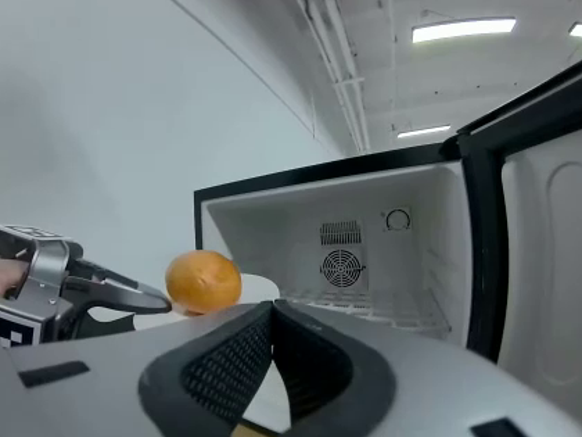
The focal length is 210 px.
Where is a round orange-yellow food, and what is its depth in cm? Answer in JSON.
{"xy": [201, 279], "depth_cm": 19.6}
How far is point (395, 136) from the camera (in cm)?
409.7
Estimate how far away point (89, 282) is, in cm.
13.6
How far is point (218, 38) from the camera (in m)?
0.898
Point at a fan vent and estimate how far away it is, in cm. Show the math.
Pixel: (342, 269)
Opposite edges: (327, 254), (355, 282)
Span in the image = sqrt((355 - 327)^2 + (282 - 254)^2) = 40 px
Actual span: about 8.0 cm
Distance = focal length * actual span / span in the image = 210 * 8.0 / 40 = 42.0 cm
